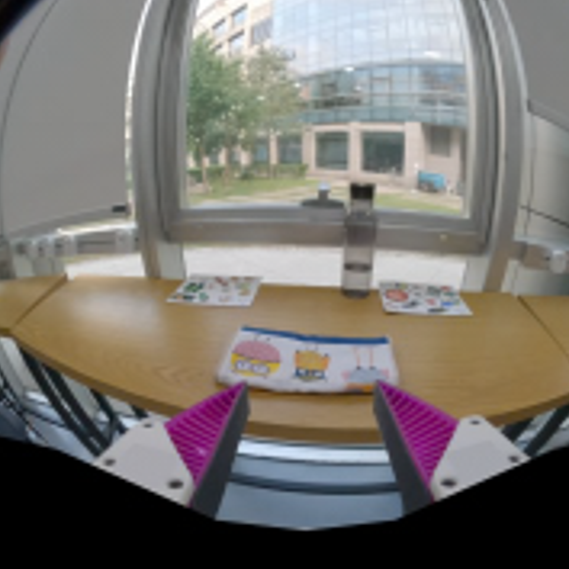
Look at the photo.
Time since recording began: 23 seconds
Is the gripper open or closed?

The gripper is open.

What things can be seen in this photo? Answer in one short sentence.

There is a wooden table with a cartoon-print pouch, a clear bottle with a dark cap and two sheets of colourful pictures, in front of a window, with gripper fingers in the foreground.

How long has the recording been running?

23 seconds

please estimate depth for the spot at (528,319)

0.468m

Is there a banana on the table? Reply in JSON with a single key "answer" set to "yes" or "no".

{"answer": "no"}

